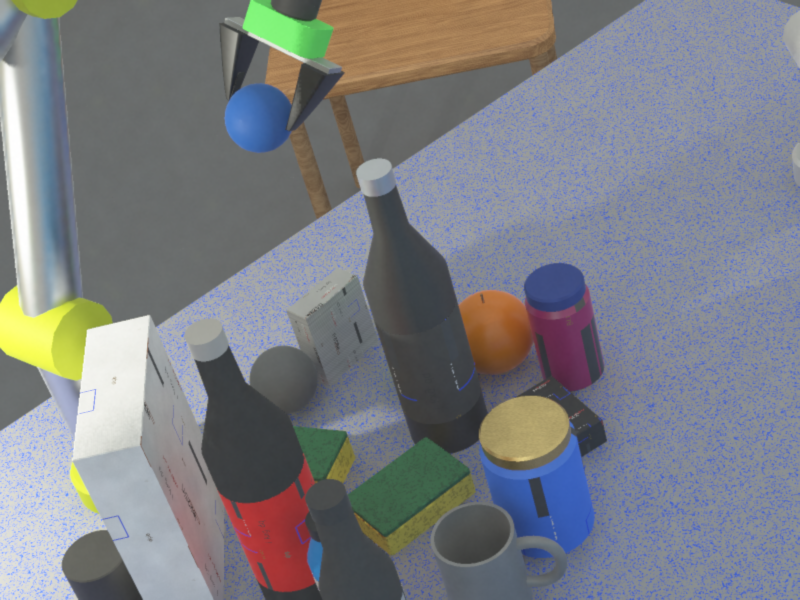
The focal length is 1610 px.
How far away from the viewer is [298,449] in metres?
1.292

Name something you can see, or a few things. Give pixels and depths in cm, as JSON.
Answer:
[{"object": "bottle", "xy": [255, 468], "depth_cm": 125.8}]

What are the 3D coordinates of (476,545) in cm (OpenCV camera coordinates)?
(6.4, 20.6, 134.8)

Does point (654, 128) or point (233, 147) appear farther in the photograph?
point (233, 147)

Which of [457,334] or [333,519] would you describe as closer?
[333,519]

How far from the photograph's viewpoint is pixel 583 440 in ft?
4.706

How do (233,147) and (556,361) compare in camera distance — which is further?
(233,147)

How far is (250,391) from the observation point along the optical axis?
125.5cm

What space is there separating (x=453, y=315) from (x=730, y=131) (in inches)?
20.51

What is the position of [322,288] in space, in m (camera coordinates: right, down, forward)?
(-0.076, -0.011, 1.573)

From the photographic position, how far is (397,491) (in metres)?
1.421

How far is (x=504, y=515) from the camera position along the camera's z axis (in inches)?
51.29

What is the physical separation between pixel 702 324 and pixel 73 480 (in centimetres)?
62.0

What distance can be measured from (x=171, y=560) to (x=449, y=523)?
0.772ft

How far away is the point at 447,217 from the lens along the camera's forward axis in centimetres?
177.0

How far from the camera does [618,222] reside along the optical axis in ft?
5.553

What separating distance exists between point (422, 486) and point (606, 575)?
18.5cm

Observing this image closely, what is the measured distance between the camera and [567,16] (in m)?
3.255
